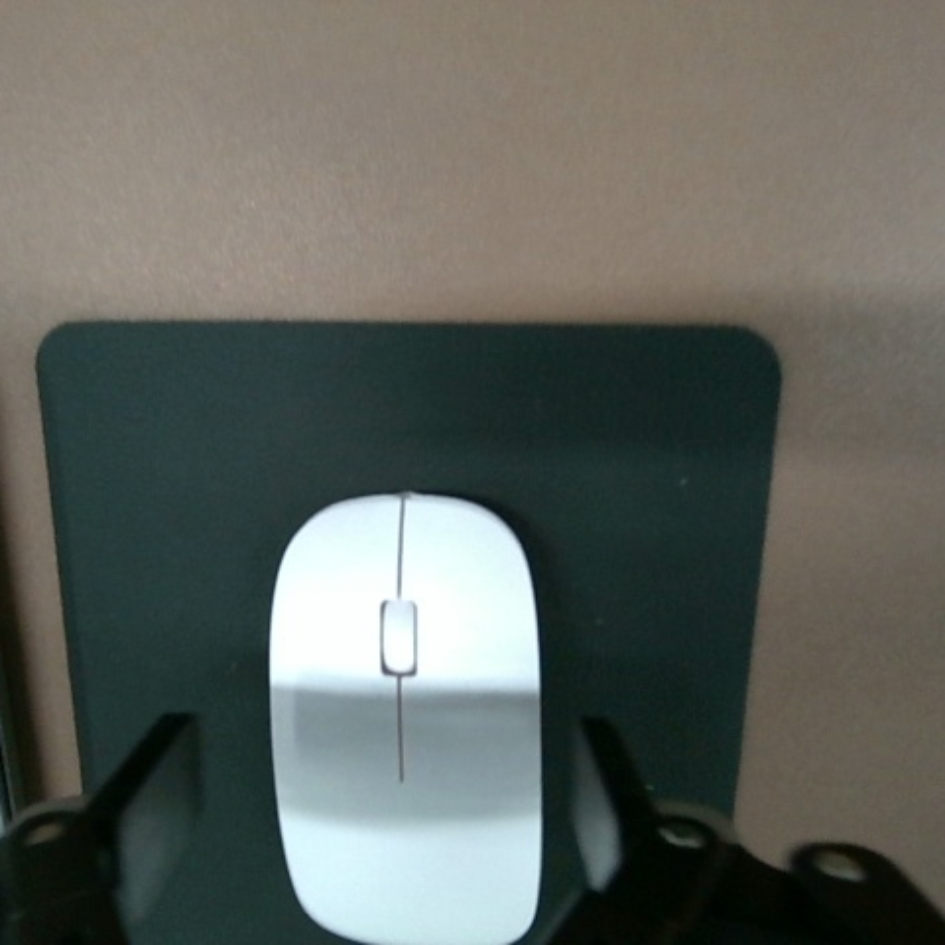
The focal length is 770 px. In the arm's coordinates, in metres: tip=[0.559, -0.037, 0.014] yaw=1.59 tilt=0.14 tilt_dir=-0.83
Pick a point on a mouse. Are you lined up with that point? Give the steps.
Mouse: pixel (402, 709)
Going straight down, the gripper lands at: (385, 769)
Offset right in the image ≈ 0.004 m
Offset up in the image ≈ 0.016 m
Image right, in the arm's axes = (cos(yaw), sin(yaw)) = (cos(1.59), sin(1.59)) = (-0.019, 1.000)
Image up, in the arm's axes = (-sin(yaw), cos(yaw)) = (-1.000, -0.019)
Move = offset right × image right + offset up × image up = 0.004 × (-0.019, 1.000) + 0.016 × (-1.000, -0.019) = (-0.016, 0.004) m
Target = tip + move = (0.559, -0.037) + (-0.016, 0.004) = (0.543, -0.033) m
Length of the move = √((-0.016)² + 0.004²) = 0.016 m
Lined up (within 0.02 m)? 0.016 < 0.02, so yes
